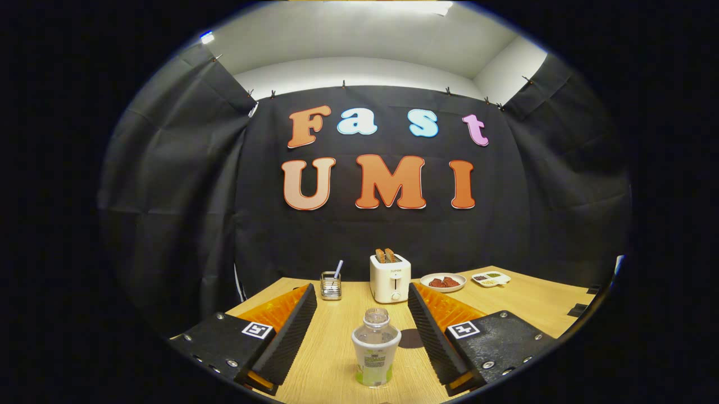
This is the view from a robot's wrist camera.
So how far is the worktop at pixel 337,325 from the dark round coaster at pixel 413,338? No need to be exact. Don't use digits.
Twenty centimetres
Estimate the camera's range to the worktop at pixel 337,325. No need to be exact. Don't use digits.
Thirty-nine centimetres
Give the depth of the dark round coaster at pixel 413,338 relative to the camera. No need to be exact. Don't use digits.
Thirty-one centimetres
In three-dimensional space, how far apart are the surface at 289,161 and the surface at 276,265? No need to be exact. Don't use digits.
Sixty-three centimetres
